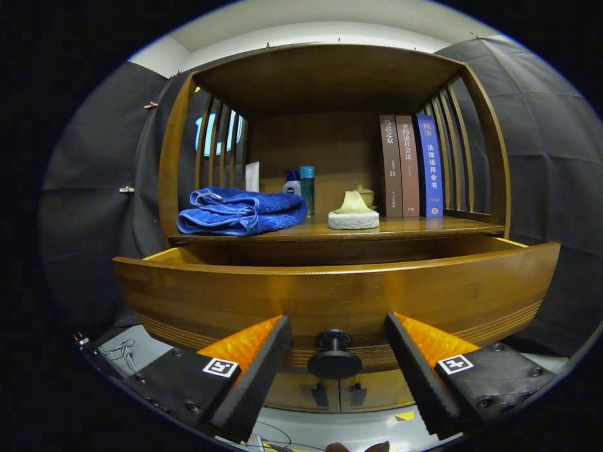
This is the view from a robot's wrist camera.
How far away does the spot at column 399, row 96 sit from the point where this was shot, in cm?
40.7
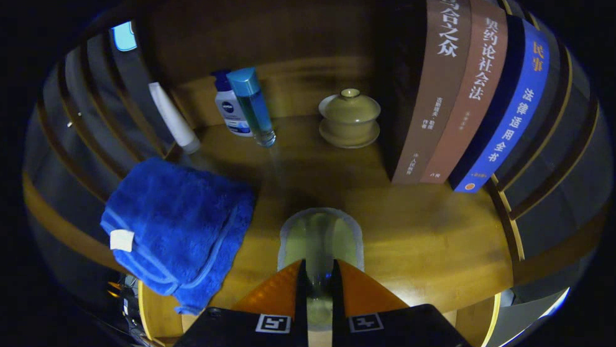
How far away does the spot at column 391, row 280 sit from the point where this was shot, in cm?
16.4
